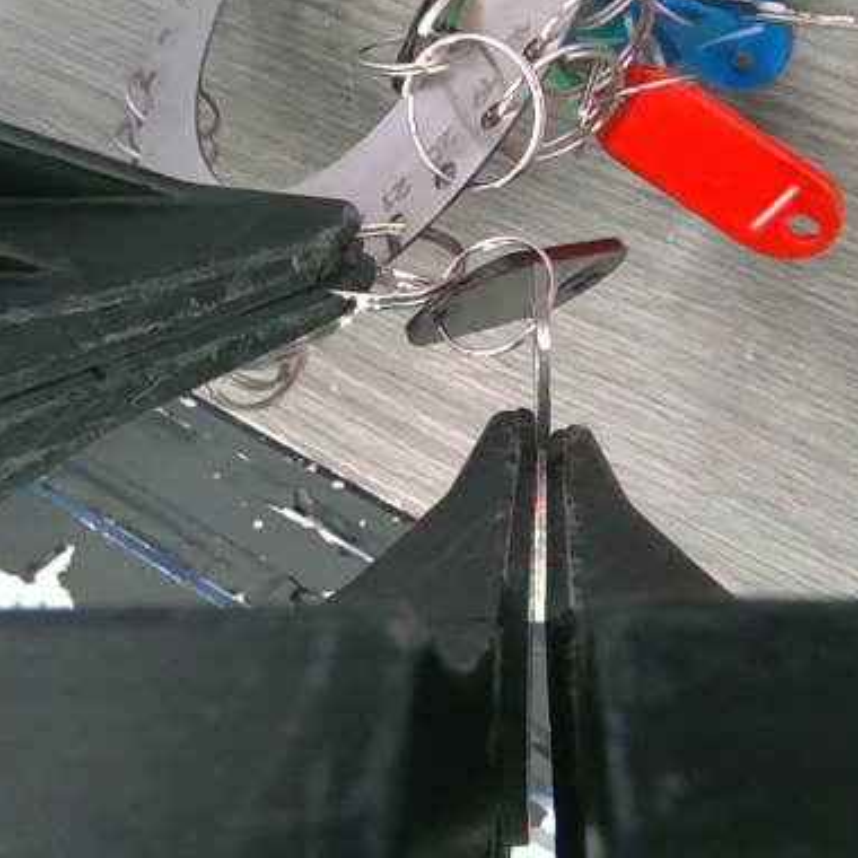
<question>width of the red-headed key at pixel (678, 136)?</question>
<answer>around 0.017 metres</answer>
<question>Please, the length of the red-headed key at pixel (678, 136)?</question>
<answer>around 0.043 metres</answer>
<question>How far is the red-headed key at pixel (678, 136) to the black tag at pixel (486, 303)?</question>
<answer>around 0.041 metres</answer>
